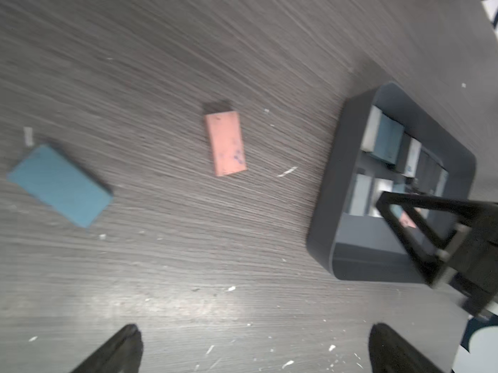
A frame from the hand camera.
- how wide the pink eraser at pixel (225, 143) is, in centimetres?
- 2.5 cm
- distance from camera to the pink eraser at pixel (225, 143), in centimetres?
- 18.5 cm
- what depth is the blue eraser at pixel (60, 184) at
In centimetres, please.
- 13.9 cm
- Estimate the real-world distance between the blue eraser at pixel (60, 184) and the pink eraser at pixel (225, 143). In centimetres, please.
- 10.8 cm
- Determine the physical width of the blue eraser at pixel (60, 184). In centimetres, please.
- 2.6 cm
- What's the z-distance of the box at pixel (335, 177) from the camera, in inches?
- 9.4 in
